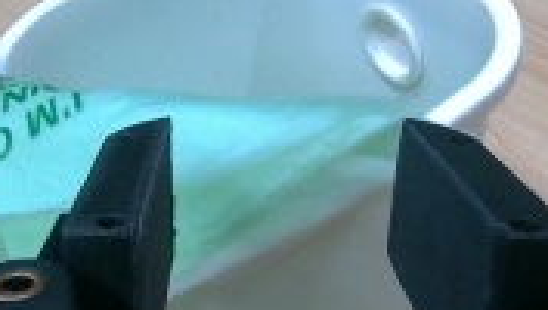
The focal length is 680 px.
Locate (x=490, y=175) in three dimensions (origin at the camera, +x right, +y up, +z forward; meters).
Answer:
(0.027, -0.002, 0.087)

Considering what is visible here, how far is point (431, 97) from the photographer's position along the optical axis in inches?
8.61

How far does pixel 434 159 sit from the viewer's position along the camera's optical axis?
91 mm

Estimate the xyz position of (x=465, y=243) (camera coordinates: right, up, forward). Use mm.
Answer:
(22, -10, 81)

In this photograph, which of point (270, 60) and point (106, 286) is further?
point (270, 60)

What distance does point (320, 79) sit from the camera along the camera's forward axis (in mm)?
260

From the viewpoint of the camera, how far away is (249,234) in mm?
149

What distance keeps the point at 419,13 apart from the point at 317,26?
51 millimetres

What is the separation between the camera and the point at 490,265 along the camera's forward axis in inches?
2.98

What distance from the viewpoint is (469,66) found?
0.630ft

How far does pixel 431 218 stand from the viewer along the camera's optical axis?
0.299 ft

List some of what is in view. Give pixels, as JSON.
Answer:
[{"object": "bag", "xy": [26, 159]}]

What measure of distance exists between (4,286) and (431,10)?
161 millimetres

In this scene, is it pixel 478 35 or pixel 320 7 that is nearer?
pixel 478 35

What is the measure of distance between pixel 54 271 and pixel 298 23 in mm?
195

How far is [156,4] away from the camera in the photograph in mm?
230

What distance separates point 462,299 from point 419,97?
0.488ft
